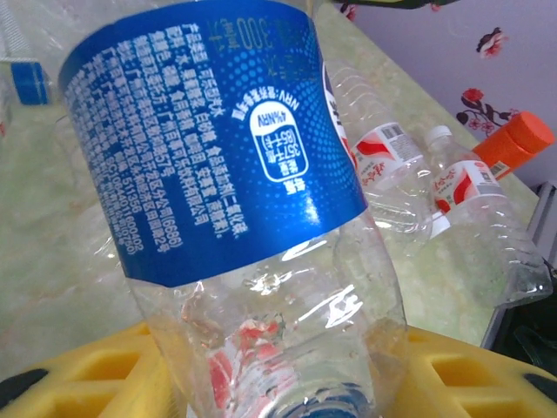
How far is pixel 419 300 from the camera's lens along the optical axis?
332mm

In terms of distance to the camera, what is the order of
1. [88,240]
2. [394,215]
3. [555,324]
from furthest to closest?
[555,324], [394,215], [88,240]

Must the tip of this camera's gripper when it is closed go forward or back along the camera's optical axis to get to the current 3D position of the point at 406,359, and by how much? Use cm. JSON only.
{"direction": "back", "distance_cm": 2.6}

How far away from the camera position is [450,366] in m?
0.07

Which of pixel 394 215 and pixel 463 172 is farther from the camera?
pixel 463 172

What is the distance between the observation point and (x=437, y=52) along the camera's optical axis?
608 millimetres

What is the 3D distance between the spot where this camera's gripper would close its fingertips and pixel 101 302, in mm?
176

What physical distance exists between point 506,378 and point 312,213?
1.81 inches

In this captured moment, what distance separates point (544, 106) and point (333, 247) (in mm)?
662

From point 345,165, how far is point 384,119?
316 mm

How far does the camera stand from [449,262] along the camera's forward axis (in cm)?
37.7

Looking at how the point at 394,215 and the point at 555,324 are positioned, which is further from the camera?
the point at 555,324

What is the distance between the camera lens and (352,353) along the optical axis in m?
0.06

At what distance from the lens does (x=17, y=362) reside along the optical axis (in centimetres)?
19.1

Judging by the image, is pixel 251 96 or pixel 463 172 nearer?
pixel 251 96

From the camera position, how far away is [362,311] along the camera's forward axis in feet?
0.21

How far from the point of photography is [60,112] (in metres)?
0.28

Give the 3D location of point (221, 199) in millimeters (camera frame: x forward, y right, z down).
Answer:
(57, -9, -1)

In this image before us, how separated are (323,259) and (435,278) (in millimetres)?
340

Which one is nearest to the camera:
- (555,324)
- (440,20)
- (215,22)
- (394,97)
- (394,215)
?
(215,22)

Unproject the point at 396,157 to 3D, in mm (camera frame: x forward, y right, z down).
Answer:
(339, 117, -51)

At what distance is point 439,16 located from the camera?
581mm

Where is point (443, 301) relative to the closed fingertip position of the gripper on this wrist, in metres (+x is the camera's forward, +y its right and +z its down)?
(0.248, 0.165, 0.064)

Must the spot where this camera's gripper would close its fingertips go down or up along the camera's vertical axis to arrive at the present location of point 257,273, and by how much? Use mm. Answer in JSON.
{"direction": "up", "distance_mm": 19}

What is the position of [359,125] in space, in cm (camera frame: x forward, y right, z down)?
(36.2, 8.5, -8.8)

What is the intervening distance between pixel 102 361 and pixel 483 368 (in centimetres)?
7.7

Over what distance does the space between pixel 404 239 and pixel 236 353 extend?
257 millimetres
